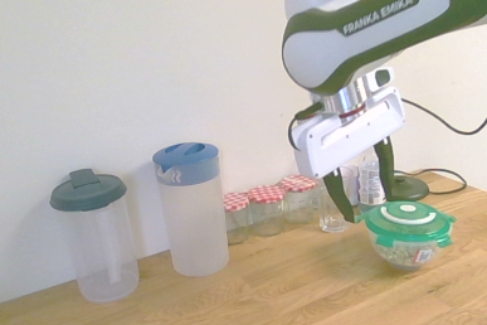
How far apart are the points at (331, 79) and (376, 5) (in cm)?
10.1
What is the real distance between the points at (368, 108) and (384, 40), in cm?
25.9
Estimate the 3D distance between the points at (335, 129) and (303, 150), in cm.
6.2
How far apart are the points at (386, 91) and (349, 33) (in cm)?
25.6
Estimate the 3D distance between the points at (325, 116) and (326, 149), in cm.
4.7
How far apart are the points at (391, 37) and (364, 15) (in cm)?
3.6
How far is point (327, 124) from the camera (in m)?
0.71
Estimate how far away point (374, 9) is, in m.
0.49
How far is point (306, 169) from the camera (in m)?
0.72
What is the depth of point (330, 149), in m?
0.73
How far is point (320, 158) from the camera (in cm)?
71.9
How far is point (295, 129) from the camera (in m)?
0.70
